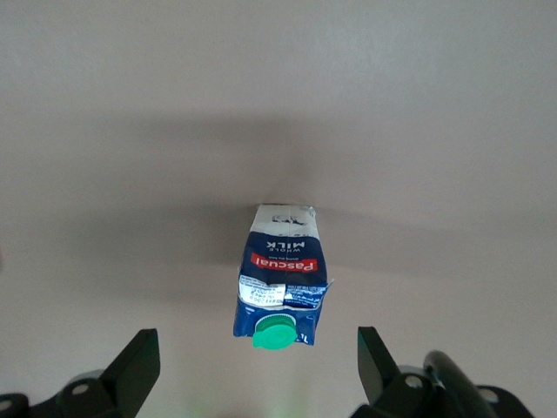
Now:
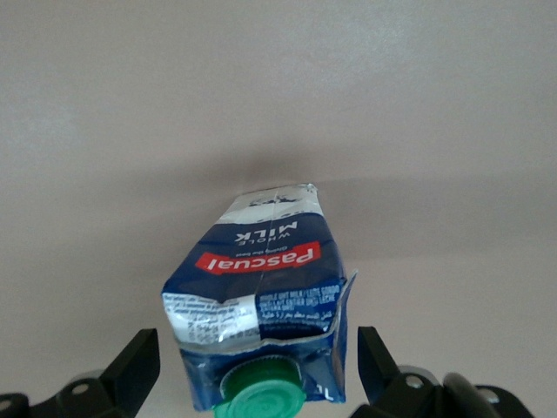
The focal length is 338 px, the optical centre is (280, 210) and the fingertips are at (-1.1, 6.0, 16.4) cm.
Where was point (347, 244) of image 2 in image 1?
[328, 253]
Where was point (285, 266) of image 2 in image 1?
[298, 271]
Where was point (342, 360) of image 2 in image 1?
[316, 323]
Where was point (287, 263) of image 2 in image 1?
[298, 269]
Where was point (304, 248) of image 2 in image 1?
[308, 262]
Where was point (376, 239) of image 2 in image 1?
[348, 254]
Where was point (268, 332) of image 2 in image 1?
[287, 303]
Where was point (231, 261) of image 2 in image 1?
[267, 261]
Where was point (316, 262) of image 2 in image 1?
[314, 272]
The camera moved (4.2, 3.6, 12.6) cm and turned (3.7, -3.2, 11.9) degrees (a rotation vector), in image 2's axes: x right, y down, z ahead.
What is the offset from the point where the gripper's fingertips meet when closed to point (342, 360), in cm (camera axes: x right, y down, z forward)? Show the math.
Match in image 1: (316, 323)
Lens distortion: small
With the camera's turn undone = (316, 323) rotated by (-3.7, 3.2, -11.9) degrees = (362, 337)
Parallax in y = 337 - 360 = -23 px
Pixels from centre = 337 - 210 = 127 px
Depth = (focal length × move down - pixels from centre × move ahead) / parallax = (338 × 3.6 - 127 × 12.6) / (-23) = (1216.8 - 1600.2) / (-23) = -383.4 / (-23) = 16.7 cm
Right of the camera = (x - centre x) × depth / focal length = (342 - 280) × 16.7 / 338 = 3.1 cm
Down from the camera = (y - centre y) × depth / focal length = (360 - 210) × 16.7 / 338 = 7.4 cm
Offset = (right, down, depth) - fingertips = (3.1, 7.4, 16.7) - (-1.1, 6.0, 16.4) = (4.2, 1.4, 0.3) cm
Is that point where the fingertips would close? maybe
